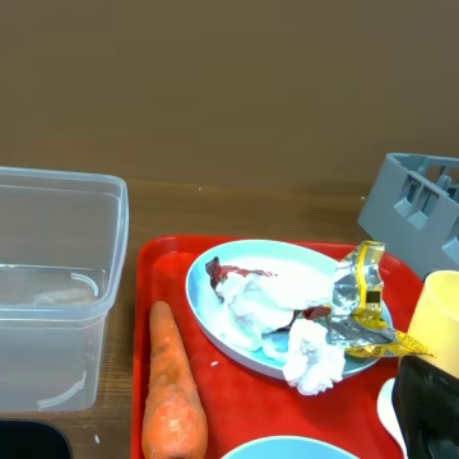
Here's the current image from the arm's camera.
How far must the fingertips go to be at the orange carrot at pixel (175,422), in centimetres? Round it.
My estimate: 15 centimetres.
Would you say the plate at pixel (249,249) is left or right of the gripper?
The answer is right.
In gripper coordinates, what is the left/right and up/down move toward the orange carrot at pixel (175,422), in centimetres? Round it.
Go 1 centimetre left and 12 centimetres down.
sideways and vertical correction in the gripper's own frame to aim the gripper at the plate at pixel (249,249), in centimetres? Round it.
Move 6 centimetres right and 14 centimetres down.
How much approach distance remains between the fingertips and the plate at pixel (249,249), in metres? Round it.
0.32 metres forward.
